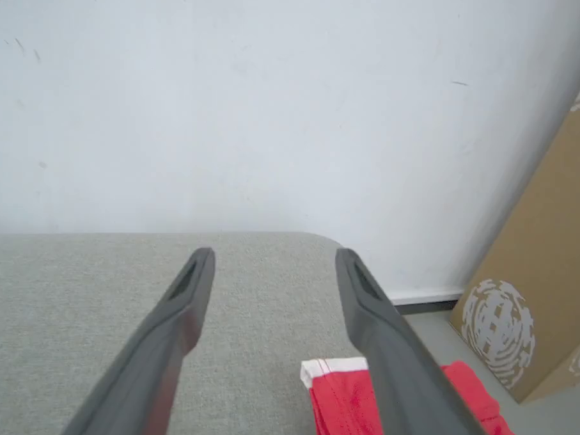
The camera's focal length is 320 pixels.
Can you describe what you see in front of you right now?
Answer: My two dark gripper fingers are over a plain grey surface, with a red and white item that looks like fabric near the right finger. Behind the surface is a white wall with a few scuff marks. On the right there is a brown panel with a round white pattern on it.
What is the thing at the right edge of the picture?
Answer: It is a brown panel, possibly cardboard, with a round white pattern printed on it.
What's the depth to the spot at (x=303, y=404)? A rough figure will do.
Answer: around 25 cm
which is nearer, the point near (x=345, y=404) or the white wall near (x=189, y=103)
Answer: the point near (x=345, y=404)
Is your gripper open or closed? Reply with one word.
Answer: Open
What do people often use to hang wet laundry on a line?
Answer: Clothes pegs
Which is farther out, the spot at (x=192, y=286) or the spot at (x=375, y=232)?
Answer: the spot at (x=375, y=232)
